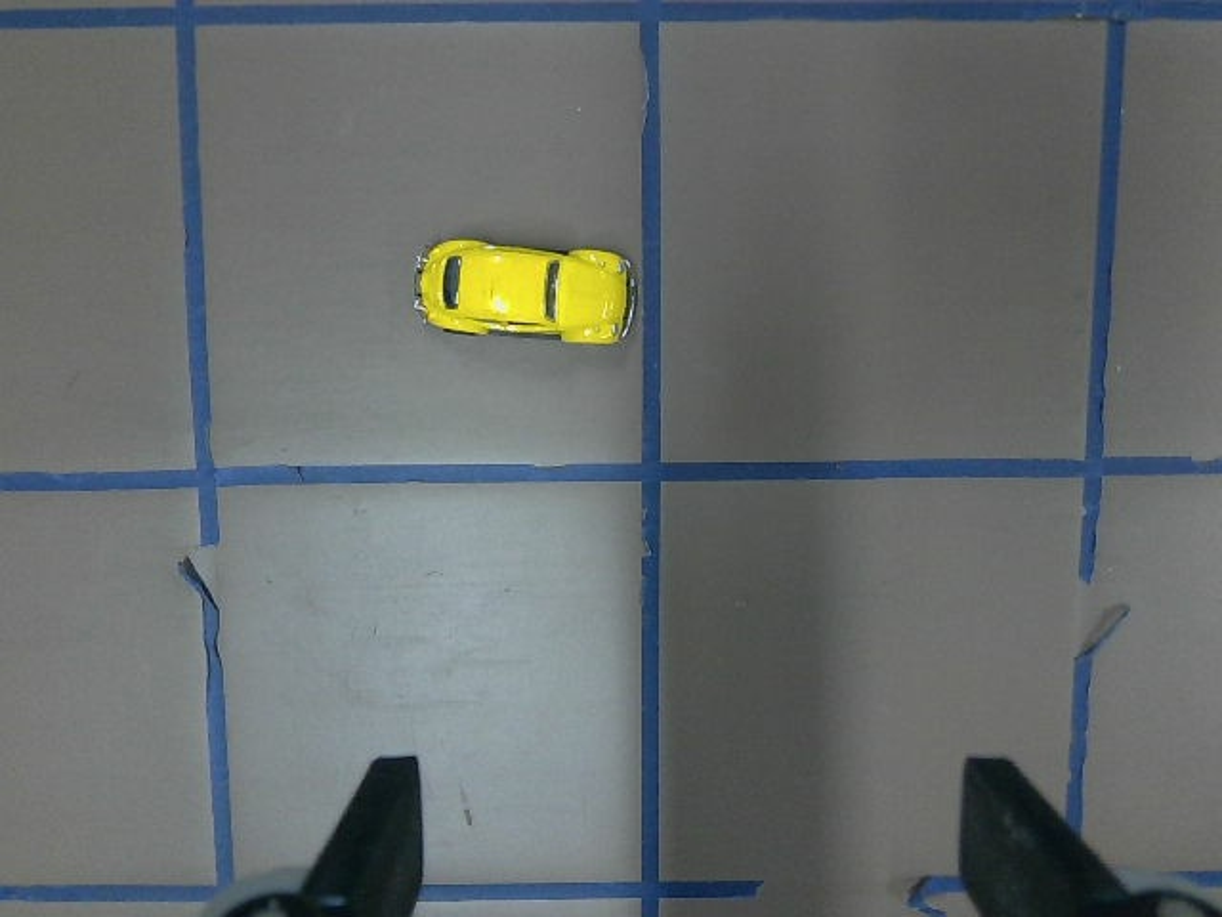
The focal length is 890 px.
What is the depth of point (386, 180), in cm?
46.9
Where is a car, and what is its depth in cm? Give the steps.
Pixel: (478, 287)
Edges: (415, 283), (634, 299)
Size in the image = √((634 - 415)² + (299 - 283)²) = 220 px
True size ≈ 11.3 cm
Distance = focal length · true size / size in the image = 890 · 11.3 / 220 = 45.7 cm
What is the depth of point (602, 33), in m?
0.462
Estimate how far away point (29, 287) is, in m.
0.472
